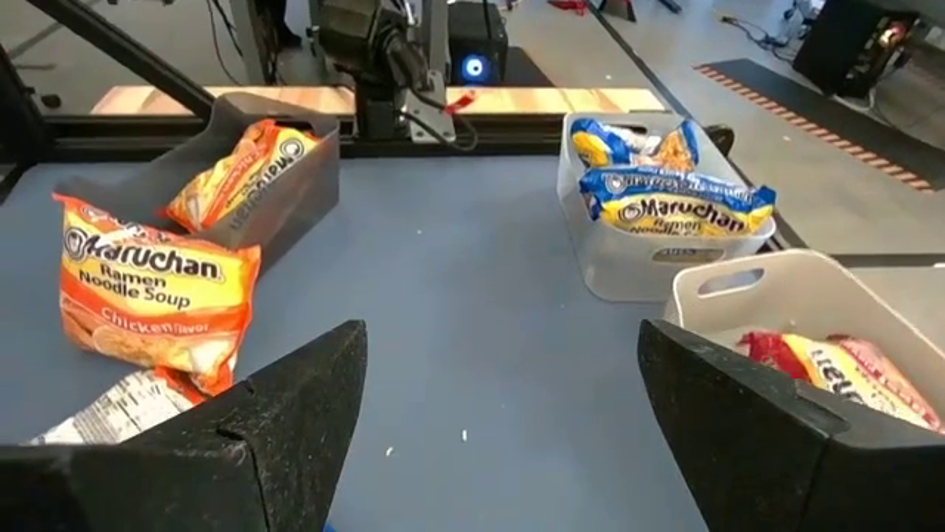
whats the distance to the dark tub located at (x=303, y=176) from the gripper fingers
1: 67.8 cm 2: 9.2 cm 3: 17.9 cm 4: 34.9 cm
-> 4
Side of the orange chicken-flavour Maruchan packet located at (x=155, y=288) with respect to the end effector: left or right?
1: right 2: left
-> 2
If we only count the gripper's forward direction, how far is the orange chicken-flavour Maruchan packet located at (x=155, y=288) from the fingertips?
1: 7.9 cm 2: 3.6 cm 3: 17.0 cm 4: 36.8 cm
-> 3
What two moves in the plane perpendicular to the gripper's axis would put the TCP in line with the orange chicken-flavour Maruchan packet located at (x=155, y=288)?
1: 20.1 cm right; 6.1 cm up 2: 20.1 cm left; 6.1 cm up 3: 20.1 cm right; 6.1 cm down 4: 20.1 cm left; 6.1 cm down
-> 4
